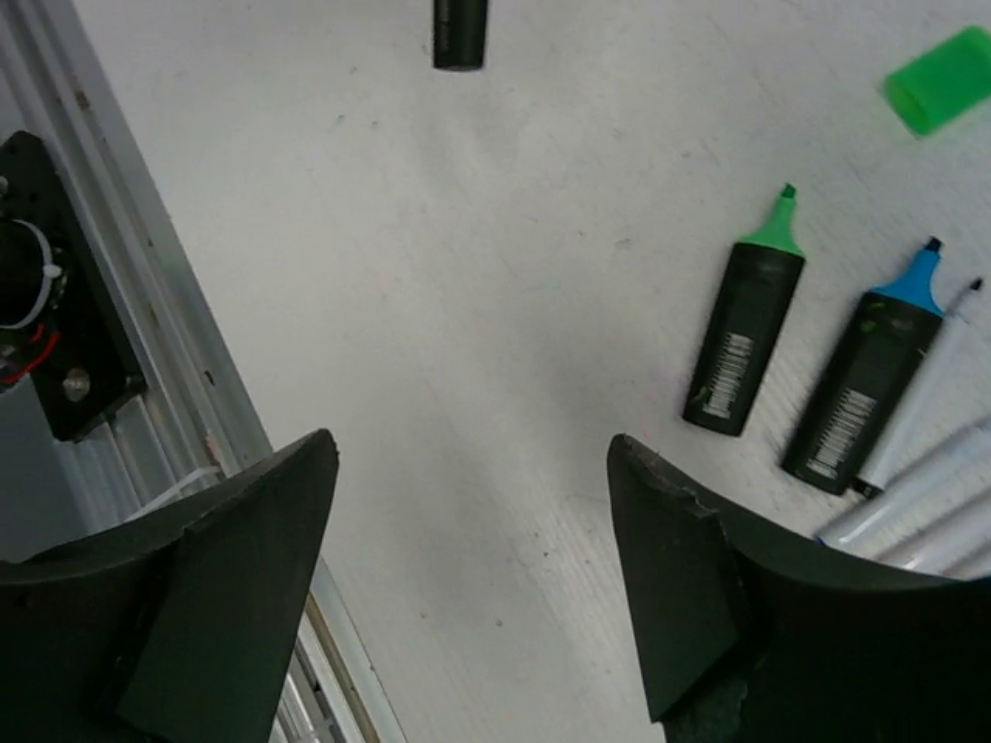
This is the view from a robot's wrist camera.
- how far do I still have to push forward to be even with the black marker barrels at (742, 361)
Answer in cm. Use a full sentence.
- Moving straight along its axis, the tool tip reaches the level of the black marker barrels at (742, 361) after 7.1 cm.
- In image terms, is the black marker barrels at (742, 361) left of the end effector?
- nope
